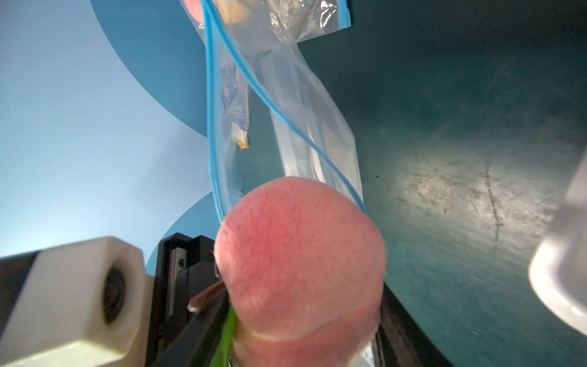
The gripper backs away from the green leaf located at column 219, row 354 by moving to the right.
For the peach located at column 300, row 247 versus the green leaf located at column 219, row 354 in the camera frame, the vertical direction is up.
